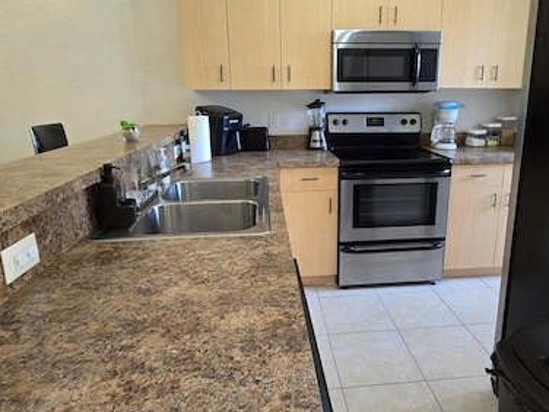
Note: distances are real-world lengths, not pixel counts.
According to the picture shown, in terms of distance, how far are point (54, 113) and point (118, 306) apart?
2708 mm

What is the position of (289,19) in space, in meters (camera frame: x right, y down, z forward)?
(0.12, -1.31, 2.56)

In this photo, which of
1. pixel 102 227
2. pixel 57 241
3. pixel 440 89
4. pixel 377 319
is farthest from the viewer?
pixel 440 89

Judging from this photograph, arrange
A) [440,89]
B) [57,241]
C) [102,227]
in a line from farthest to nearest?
[440,89] > [102,227] > [57,241]

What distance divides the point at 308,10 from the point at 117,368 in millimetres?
2515

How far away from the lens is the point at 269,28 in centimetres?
257

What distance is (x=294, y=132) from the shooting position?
10.2 feet

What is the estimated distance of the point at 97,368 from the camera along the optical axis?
2.34 ft

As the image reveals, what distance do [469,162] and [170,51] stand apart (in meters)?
2.36

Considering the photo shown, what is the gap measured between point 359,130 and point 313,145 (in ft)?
1.34

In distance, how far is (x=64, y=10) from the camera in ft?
9.33

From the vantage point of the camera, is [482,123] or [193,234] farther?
[482,123]

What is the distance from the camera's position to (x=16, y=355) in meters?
0.76

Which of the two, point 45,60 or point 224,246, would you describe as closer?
point 224,246

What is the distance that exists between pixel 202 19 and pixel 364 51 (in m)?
1.14

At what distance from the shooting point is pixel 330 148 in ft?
9.93

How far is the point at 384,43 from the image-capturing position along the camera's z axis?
253cm

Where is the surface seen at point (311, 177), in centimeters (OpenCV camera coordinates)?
(27, -21, 258)

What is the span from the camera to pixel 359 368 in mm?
2000

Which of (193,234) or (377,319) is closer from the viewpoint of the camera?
(193,234)

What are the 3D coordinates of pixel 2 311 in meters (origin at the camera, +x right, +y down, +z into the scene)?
(-0.59, 0.22, 0.90)

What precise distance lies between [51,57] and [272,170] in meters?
2.00

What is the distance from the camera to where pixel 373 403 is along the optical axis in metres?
1.79
